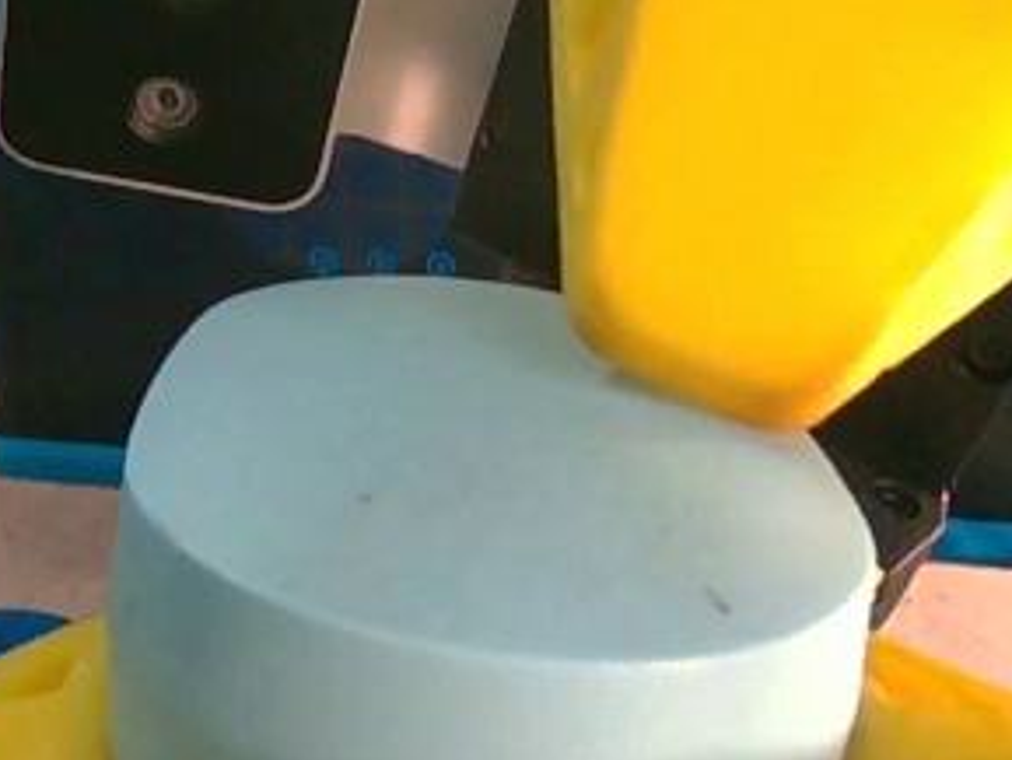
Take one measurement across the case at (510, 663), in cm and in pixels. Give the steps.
True span: about 3.7 cm
Endpoints: (113, 663), (863, 663)
Apparent span = 863 - 113 = 750 px
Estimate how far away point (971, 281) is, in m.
0.088
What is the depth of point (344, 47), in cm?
16.3
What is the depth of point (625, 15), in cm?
8.4
